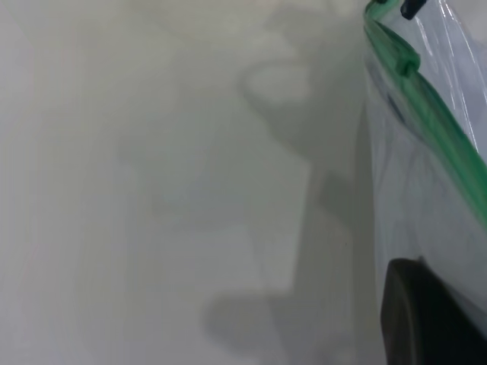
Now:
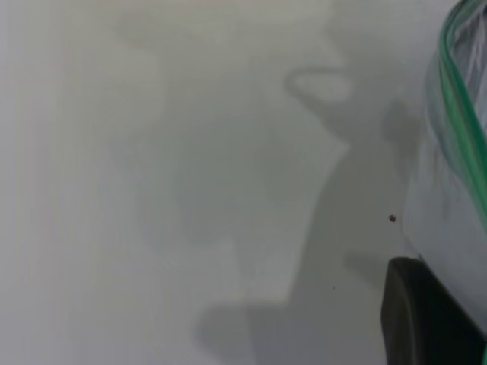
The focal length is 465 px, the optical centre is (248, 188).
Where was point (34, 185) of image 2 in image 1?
[48, 150]
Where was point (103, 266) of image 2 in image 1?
[115, 229]
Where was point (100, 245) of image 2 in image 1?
[113, 210]
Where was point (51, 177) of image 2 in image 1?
[64, 143]
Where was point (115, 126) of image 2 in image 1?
[126, 93]
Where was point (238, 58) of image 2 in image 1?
[249, 26]
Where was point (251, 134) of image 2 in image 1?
[261, 101]
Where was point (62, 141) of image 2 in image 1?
[74, 107]
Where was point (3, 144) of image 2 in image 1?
[17, 110]
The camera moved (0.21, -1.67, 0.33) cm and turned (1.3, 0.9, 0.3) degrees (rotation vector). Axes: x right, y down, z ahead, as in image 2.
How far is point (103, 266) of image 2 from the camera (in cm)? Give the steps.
Same point in image 1: (115, 229)
Lens distortion: small
Corrected for the turn = (115, 229) rotated by (-1.3, -0.9, -0.3) degrees = (107, 241)
Parallax in y = 241 - 266 = -25 px
Pixels from centre = 241 - 188 = 53 px
Depth = (focal length * move down - pixels from centre * move ahead) / parallax = (465 * (-1.67) - 53 * 0.33) / (-25) = (-776.55 - 17.49) / (-25) = -794.04 / (-25) = 31.8 cm
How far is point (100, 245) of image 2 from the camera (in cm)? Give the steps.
Same point in image 1: (113, 210)
Lens distortion: small
Corrected for the turn = (113, 210) rotated by (-1.3, -0.9, -0.3) degrees = (105, 221)
Parallax in y = 221 - 245 = -24 px
Pixels from centre = 221 - 188 = 33 px
Depth = (focal length * move down - pixels from centre * move ahead) / parallax = (465 * (-1.67) - 33 * 0.33) / (-24) = (-776.55 - 10.89) / (-24) = -787.44 / (-24) = 32.8 cm
